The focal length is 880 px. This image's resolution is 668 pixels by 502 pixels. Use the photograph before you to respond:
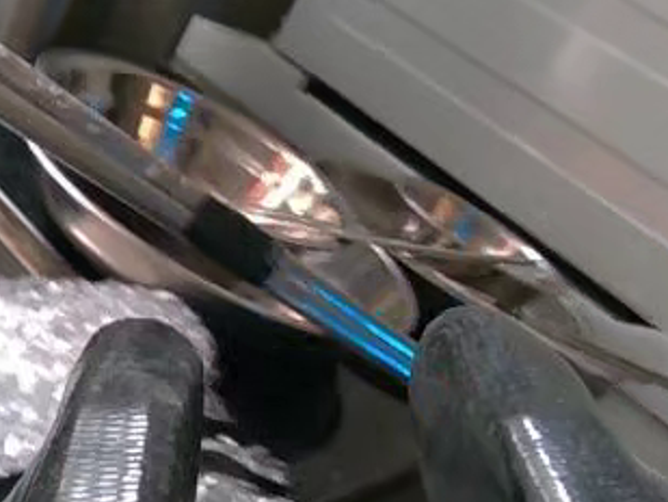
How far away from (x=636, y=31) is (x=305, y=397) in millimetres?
406

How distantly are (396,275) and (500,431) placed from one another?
31.3 centimetres

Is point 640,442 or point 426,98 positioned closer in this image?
point 640,442

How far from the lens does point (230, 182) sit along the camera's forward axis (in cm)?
40.9

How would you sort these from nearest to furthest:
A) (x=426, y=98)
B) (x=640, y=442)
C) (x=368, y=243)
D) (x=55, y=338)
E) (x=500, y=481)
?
(x=500, y=481) < (x=55, y=338) < (x=368, y=243) < (x=640, y=442) < (x=426, y=98)

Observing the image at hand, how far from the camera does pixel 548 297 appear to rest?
53.6 cm

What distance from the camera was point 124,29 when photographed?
0.502m

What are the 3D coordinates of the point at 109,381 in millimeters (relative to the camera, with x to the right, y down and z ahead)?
(-22, 13, 81)

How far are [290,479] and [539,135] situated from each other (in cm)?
42.8

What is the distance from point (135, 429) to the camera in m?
0.072

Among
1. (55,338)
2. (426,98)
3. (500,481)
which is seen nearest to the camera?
(500,481)

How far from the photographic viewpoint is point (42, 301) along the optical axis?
0.230 m

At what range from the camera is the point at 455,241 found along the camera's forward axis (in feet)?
1.810

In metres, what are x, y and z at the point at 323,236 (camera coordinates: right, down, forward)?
(-0.006, -0.006, 0.382)

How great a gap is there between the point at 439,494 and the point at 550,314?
0.453 metres

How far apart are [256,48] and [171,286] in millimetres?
499

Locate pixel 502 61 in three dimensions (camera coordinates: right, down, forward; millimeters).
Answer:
(120, -136, 649)

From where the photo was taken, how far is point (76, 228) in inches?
11.80

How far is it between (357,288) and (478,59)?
0.330 meters

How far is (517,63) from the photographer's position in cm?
64.3

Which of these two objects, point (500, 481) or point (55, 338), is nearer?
point (500, 481)

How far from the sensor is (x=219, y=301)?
0.291 meters

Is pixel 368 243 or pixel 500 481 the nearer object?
pixel 500 481
